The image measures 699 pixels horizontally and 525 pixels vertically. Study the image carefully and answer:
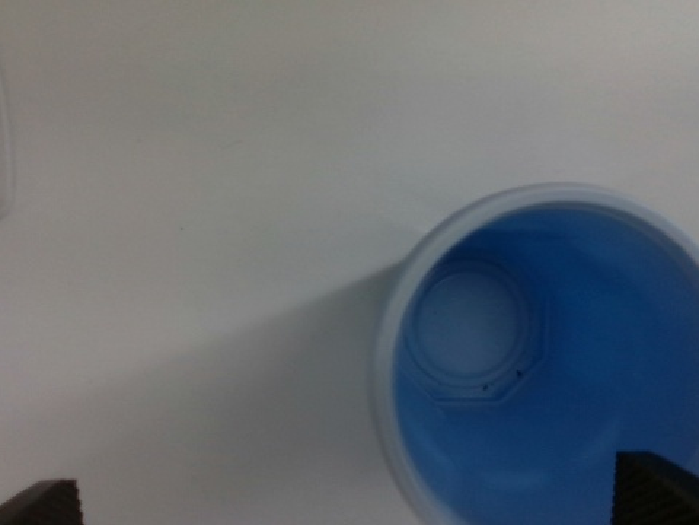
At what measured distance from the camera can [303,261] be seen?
0.194 meters

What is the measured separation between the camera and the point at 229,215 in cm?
19.2

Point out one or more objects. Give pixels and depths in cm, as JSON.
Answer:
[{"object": "cup", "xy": [562, 358], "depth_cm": 18.8}]

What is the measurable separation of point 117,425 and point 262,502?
1.89 inches

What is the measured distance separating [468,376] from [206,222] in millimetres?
88

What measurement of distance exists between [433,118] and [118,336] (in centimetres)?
11.1

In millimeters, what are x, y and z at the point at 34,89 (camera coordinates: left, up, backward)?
(86, 47, -186)

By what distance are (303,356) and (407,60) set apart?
0.091m

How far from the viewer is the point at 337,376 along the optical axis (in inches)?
7.71

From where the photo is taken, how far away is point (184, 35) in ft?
0.611

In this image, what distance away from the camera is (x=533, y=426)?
0.615 ft

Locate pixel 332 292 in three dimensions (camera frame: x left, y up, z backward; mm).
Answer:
(5, -9, -196)

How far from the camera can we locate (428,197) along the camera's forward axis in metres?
0.191

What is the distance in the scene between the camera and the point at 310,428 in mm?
196

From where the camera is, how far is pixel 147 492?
0.197 m
